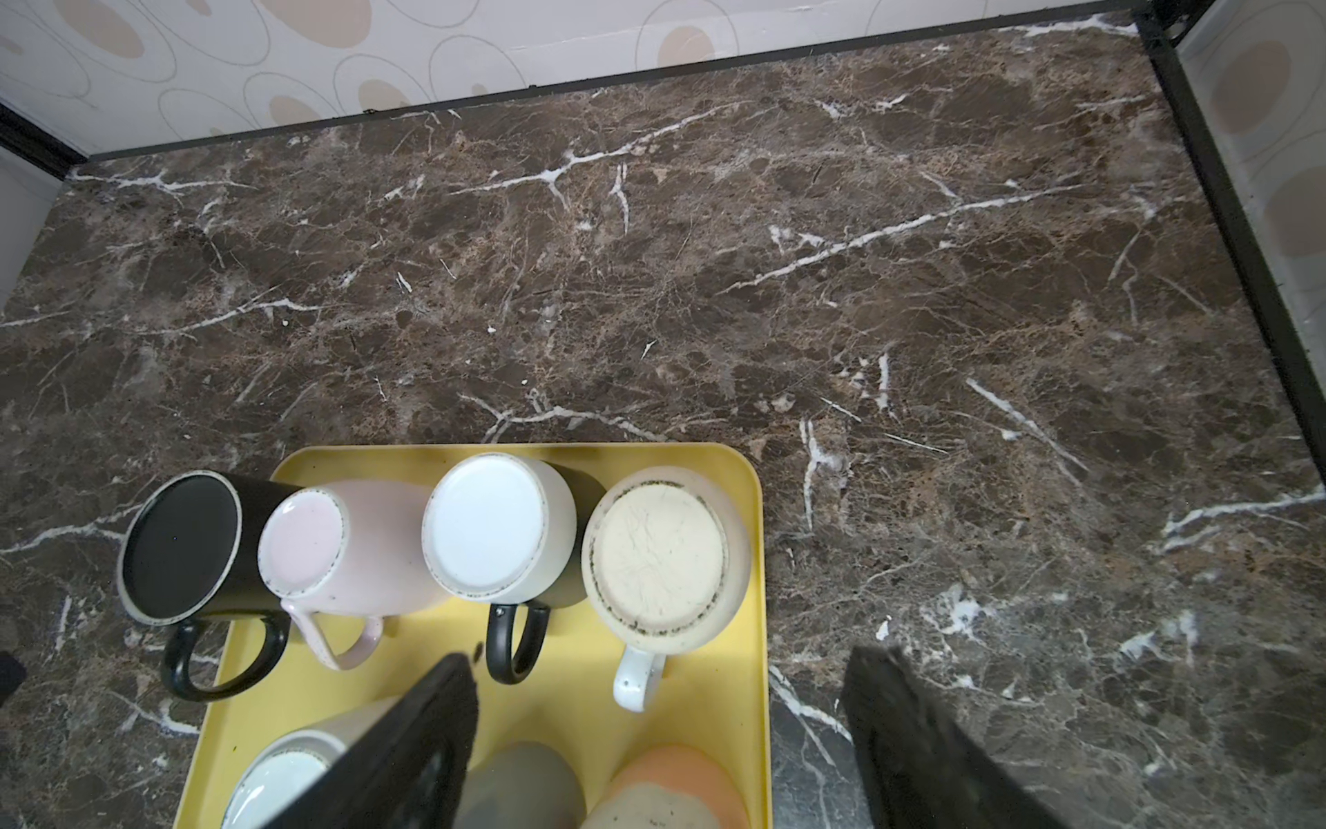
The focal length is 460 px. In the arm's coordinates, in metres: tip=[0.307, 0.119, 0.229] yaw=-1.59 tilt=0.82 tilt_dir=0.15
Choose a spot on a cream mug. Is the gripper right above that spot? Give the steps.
Cream mug: at (664, 561)
Going straight down, the gripper lands at: (706, 626)
Gap right in the picture ≈ -0.020 m
Gap up in the picture ≈ 0.027 m
Picture right, in the arm's axes = (cos(yaw), sin(yaw)) = (cos(-1.59), sin(-1.59)) = (-0.019, -1.000)
Picture up, in the arm's axes = (-sin(yaw), cos(yaw)) = (1.000, -0.019)
Move = gap right × picture right + gap up × picture up = -0.020 × (-0.019, -1.000) + 0.027 × (1.000, -0.019) = (0.027, 0.019) m
Goal = tip + move = (0.307, 0.119) + (0.027, 0.019) = (0.334, 0.138) m
Length of the move = √(0.027² + 0.019²) = 0.033 m
Lined up (within 0.02 m)? 0.033 ≥ 0.02, so no
